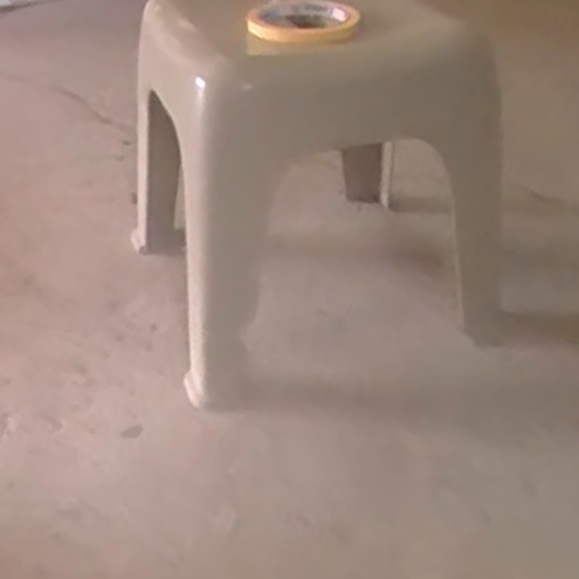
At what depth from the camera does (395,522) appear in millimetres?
666

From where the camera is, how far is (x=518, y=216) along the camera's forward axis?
117.1 cm

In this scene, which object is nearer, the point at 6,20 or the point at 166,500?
the point at 166,500

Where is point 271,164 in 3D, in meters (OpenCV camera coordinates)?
(-0.016, -0.113, 0.749)

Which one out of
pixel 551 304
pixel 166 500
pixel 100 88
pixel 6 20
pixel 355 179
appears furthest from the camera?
pixel 6 20

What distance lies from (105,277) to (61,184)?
26.6cm

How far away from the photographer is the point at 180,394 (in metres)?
0.777

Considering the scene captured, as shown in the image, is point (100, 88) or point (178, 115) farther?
point (100, 88)

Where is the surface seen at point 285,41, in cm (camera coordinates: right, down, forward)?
(-0.3, -21.0, 70.2)

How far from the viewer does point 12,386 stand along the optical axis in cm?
78.1

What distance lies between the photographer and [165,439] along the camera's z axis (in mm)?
729

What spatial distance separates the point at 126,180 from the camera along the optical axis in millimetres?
1135

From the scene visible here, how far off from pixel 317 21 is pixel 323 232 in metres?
0.351

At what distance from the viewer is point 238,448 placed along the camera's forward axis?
71.4 cm

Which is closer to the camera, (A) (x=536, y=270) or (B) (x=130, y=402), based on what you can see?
(B) (x=130, y=402)

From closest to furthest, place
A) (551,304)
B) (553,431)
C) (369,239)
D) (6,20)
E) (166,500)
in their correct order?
(166,500), (553,431), (551,304), (369,239), (6,20)

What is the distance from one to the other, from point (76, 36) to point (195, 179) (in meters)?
1.049

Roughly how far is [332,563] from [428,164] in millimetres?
599

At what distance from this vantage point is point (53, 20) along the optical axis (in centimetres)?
167.7

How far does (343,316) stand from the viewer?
0.872 meters

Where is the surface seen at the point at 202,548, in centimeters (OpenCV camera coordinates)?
(-6.7, 19.9, 64.1)

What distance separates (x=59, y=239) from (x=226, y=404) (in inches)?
15.35

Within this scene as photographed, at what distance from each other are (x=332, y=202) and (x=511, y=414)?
43.8cm
